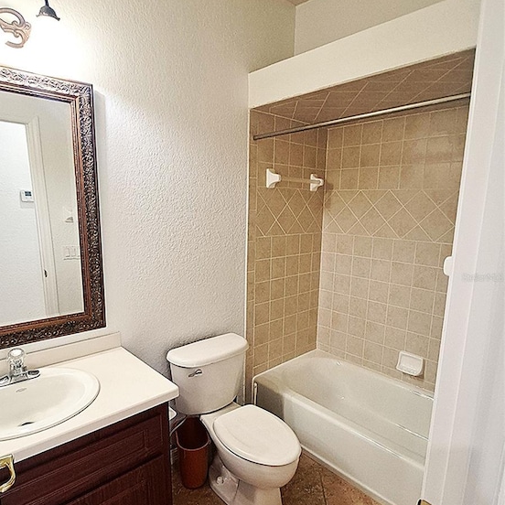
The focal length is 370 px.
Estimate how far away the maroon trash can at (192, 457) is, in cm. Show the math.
Edge pixels: (190, 417), (197, 488)
True size ≈ 39.4 cm
Size in pixels = √((197 − 190)² + (488 − 417)²) = 71 px
Distance = focal length × true size ÷ size in pixels = 370 × 39.4 ÷ 71 = 205.3 cm
